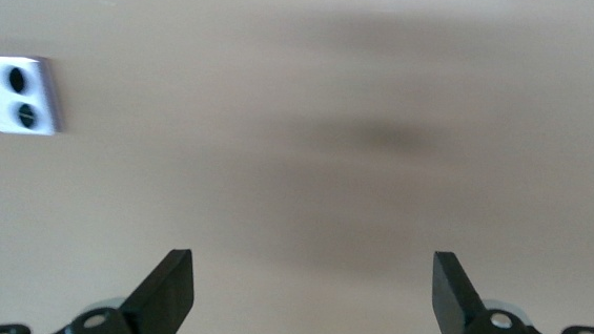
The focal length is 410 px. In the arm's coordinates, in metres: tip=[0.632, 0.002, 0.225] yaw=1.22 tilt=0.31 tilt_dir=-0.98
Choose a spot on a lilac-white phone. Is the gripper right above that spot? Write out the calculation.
Lilac-white phone: at (26, 95)
Where the gripper would land: (374, 91)
Offset right in the image ≈ -0.370 m
Offset up in the image ≈ -0.013 m
Image right, in the arm's axes = (cos(yaw), sin(yaw)) = (cos(1.22), sin(1.22)) = (0.344, 0.939)
Image up, in the arm's axes = (-sin(yaw), cos(yaw)) = (-0.939, 0.344)
Move = offset right × image right + offset up × image up = -0.370 × (0.344, 0.939) + (-0.013) × (-0.939, 0.344) = (-0.115, -0.352) m
Target = tip + move = (0.632, 0.002) + (-0.115, -0.352) = (0.517, -0.350) m
Distance to move = √((-0.115)² + (-0.352)²) = 0.370 m
Lined up (within 0.02 m)? 0.370 ≥ 0.02, so no
